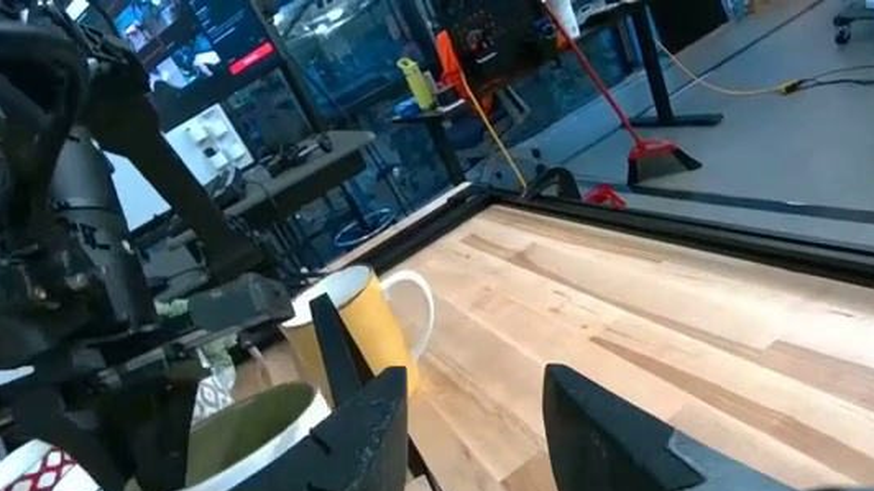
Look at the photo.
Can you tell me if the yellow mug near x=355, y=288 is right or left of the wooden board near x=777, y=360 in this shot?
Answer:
left
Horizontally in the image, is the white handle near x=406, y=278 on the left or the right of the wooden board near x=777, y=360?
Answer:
left
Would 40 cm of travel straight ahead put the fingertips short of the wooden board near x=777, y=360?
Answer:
no
